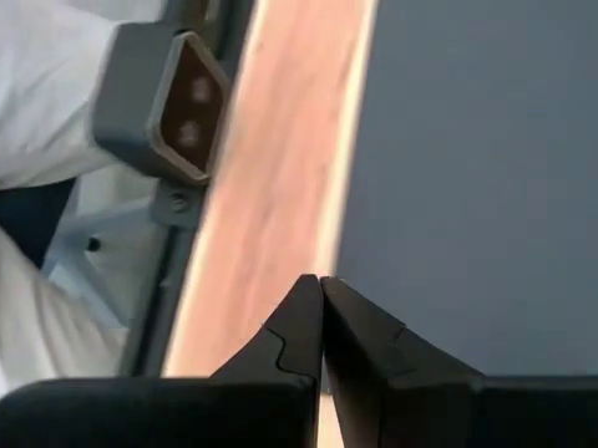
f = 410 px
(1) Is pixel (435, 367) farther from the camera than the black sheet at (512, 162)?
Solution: No.
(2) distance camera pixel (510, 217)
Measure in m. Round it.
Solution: ~0.15 m.
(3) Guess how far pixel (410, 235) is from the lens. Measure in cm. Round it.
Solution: ~16 cm.
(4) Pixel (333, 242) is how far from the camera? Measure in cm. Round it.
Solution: ~16 cm.
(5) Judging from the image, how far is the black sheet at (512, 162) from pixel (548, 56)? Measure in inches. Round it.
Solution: ~2 in.
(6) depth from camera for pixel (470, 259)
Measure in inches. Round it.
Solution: ~6 in.
